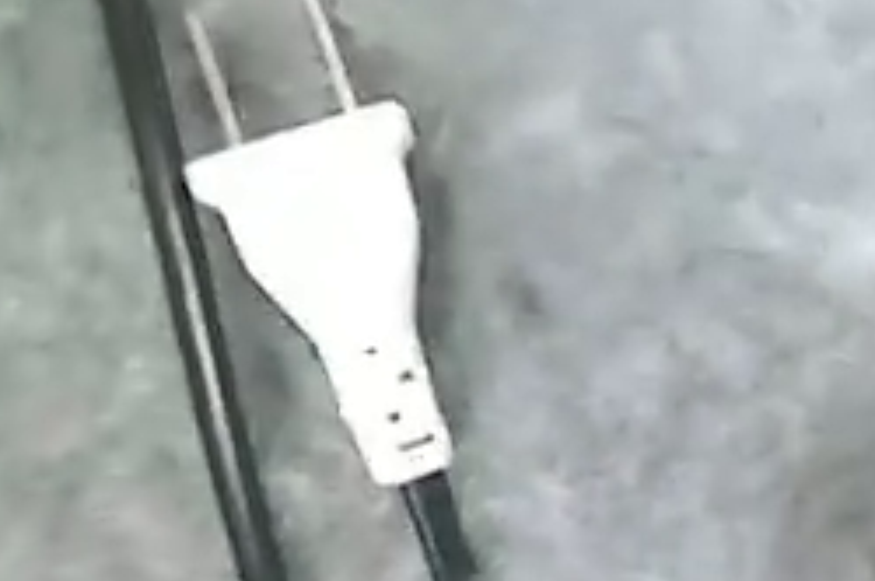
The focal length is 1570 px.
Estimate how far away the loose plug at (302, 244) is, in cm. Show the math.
True size ~ 1.9 cm
Opposite edges: (238, 253), (419, 229)
Size in pixels = sqrt((419 - 238)**2 + (253 - 229)**2) = 183 px
Distance = focal length * true size / size in pixels = 1570 * 1.9 / 183 = 16.3 cm
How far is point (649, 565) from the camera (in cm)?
18.3
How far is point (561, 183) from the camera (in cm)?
17.6
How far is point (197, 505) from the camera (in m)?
0.18
